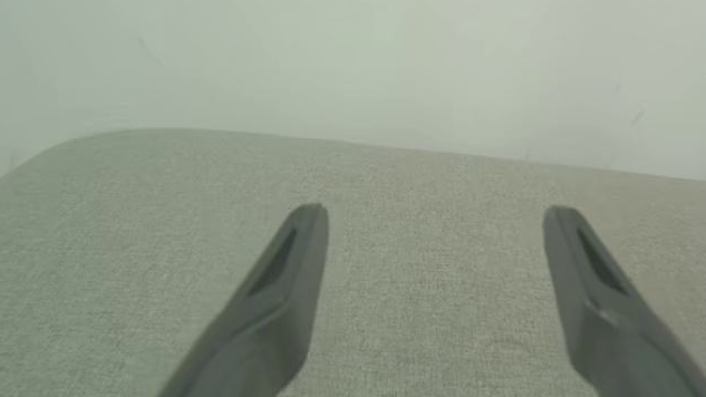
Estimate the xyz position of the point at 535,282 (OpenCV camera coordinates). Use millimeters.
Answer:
(106, 49, 304)

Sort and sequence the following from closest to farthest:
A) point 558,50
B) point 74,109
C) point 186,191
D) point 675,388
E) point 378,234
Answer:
point 675,388 < point 378,234 < point 186,191 < point 558,50 < point 74,109

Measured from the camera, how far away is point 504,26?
599 mm

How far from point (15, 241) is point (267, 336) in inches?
13.28

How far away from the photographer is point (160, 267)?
32.6 centimetres

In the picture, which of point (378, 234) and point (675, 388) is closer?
point (675, 388)

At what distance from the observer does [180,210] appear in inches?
15.02

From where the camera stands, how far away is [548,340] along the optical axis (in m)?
0.27

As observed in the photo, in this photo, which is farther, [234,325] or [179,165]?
[179,165]

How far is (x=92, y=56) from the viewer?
26.80 inches

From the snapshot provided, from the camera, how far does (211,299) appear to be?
0.983 feet

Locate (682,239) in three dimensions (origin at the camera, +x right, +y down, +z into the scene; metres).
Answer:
(0.229, 0.028, 0.353)

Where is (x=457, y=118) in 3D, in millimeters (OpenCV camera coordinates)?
(129, -98, 655)

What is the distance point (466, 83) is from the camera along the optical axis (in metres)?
0.63

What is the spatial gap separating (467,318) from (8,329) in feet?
0.76

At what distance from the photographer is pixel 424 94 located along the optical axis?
64.6cm

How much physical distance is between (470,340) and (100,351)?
179mm

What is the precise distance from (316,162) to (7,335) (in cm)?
23.9

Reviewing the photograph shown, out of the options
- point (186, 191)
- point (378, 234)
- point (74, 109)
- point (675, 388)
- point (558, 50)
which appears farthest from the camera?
point (74, 109)

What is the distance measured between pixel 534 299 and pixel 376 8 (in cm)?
42.3

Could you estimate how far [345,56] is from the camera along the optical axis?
25.14 inches

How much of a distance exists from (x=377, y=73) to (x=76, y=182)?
0.34 meters
